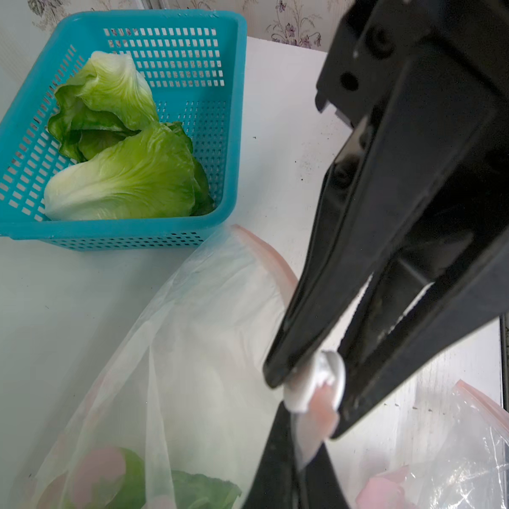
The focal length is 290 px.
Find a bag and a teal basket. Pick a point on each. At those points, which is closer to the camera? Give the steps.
Bag: at (492, 467), depth ≈ 27.0 cm
Teal basket: at (184, 46), depth ≈ 44.5 cm
Depths: 27.0 < 44.5
Closer: bag
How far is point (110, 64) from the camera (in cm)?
38.6
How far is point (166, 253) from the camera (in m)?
0.37
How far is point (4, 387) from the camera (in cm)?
29.8
